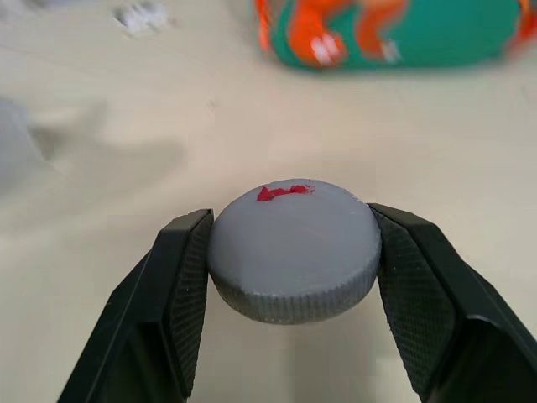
Q: How wide must the gripper open to fit around the grey lid at [294, 258]?
A: roughly 1.7 inches
Q: The grey lid at [294, 258] — depth?
A: roughly 3.1 inches
